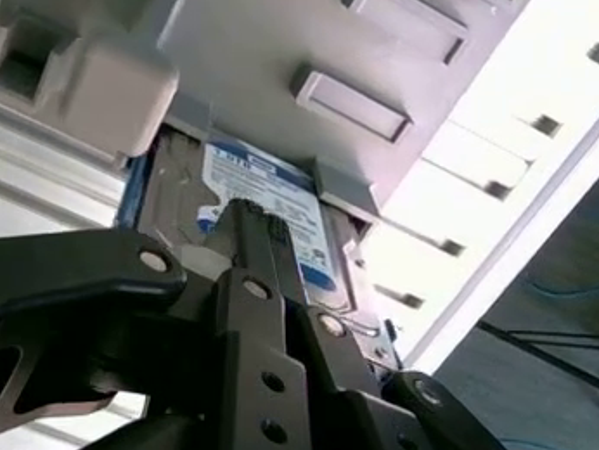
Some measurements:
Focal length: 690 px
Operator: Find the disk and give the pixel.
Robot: (312, 229)
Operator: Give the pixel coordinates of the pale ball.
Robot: No pale ball in this image.
